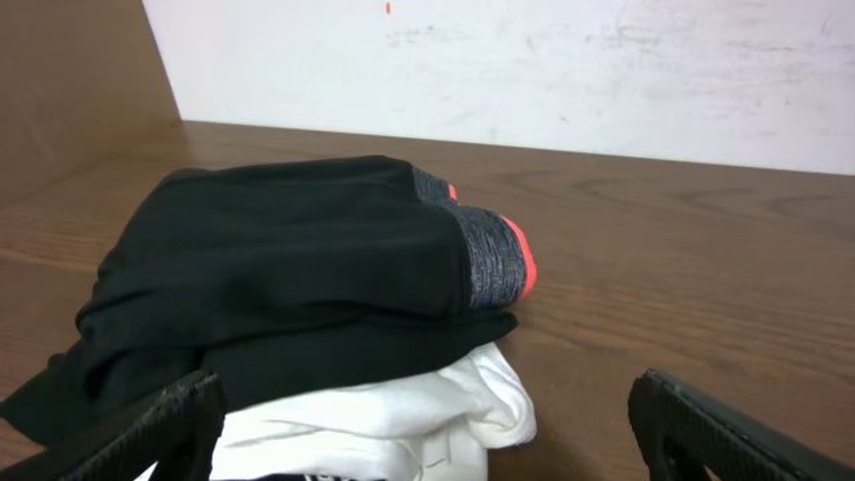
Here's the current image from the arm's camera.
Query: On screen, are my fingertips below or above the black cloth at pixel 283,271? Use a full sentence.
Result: The fingertips appear below the black cloth at pixel 283,271 in the photo.
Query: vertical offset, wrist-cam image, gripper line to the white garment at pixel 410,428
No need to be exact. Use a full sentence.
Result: From the hand camera's perspective, the white garment is offset from the gripper centerline by 93 millimeters down.
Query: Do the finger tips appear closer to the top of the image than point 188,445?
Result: Yes.
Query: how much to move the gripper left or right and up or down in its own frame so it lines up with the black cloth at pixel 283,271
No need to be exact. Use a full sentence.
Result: Aligning the claw with the black cloth at pixel 283,271 in the gripper frame takes 66 millimeters to the left and 26 millimeters down.
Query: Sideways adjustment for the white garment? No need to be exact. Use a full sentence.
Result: To be in line with the white garment, the fingertips should slide 8 millimeters to the left.
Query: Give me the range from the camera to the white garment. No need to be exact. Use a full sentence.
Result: The image puts the white garment at a depth of 200 millimeters.
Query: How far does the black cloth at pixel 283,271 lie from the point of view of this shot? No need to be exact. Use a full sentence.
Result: The distance from the camera to the black cloth at pixel 283,271 is 196 millimeters.
